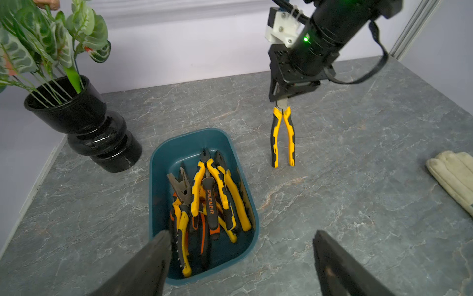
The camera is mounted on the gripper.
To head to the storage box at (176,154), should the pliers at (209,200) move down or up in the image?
Up.
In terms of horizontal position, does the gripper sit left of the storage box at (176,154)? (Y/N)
N.
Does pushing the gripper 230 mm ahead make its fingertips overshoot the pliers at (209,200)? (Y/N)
Y.
